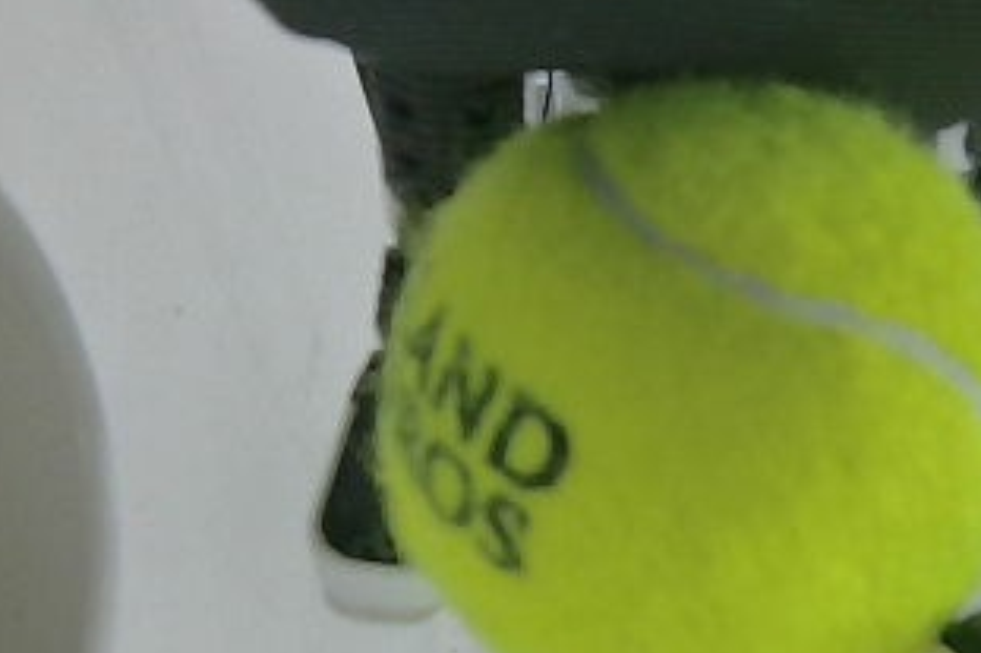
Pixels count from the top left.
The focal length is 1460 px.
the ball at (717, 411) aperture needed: 2.0 inches.
